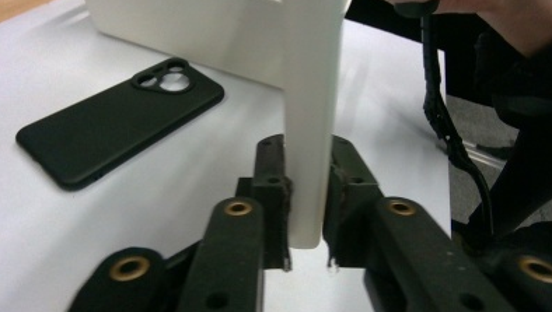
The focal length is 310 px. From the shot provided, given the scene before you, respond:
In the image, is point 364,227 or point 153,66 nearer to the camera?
point 364,227

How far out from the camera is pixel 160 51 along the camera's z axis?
33.4 centimetres

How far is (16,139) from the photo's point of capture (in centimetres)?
23.0

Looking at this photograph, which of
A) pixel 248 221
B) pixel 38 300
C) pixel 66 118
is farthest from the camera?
pixel 66 118

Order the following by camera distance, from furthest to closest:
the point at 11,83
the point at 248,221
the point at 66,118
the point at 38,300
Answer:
the point at 11,83
the point at 66,118
the point at 38,300
the point at 248,221

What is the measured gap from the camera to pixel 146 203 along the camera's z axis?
0.723 ft

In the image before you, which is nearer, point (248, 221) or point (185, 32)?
point (248, 221)

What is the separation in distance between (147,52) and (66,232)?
0.216m

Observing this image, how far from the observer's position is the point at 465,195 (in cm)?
111.5

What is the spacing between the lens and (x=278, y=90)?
12.93 inches

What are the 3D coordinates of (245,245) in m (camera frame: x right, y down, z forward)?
(-0.006, 0.018, 0.061)

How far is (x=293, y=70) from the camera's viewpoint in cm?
6.9

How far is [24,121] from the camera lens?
250mm

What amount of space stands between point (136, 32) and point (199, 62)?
74 mm

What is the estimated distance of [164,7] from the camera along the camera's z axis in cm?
29.0

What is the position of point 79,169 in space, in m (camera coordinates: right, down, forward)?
(-0.143, 0.010, 0.219)

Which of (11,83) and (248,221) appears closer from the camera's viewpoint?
(248,221)

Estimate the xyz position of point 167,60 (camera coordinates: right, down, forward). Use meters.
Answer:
(-0.111, -0.098, 0.309)

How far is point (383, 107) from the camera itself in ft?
1.112

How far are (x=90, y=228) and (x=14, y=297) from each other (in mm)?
50

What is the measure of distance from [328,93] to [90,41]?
0.362m

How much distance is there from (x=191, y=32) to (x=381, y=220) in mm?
292

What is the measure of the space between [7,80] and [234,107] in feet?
0.692
